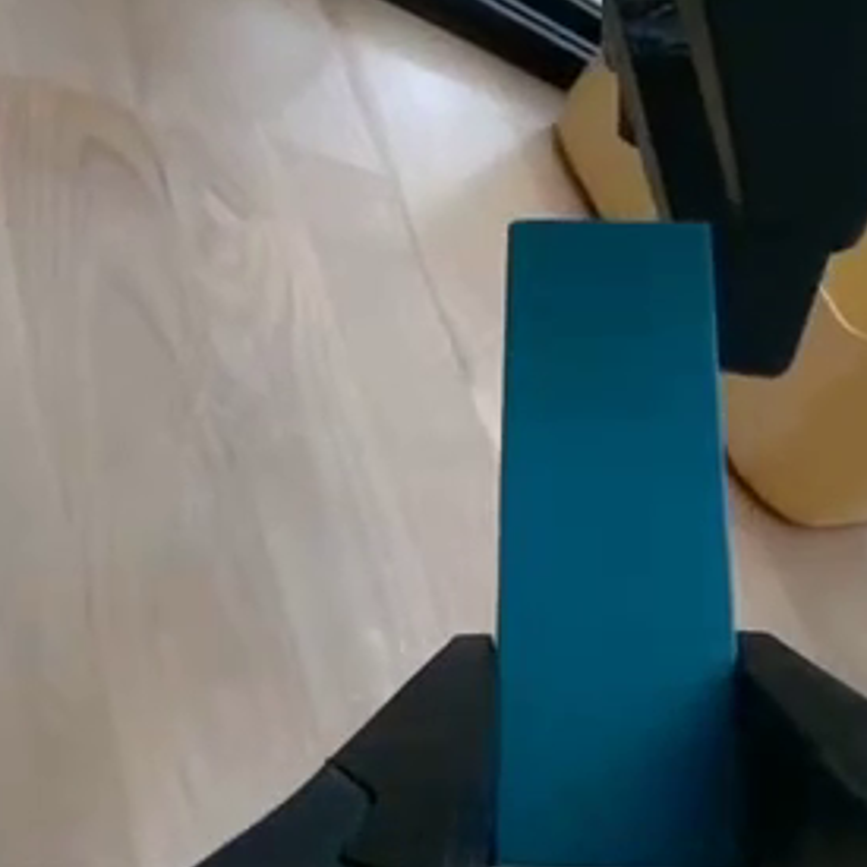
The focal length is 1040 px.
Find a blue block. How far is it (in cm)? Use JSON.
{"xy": [616, 799], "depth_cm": 9.3}
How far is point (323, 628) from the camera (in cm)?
24.2
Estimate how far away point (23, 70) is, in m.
0.271
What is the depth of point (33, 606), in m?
0.197
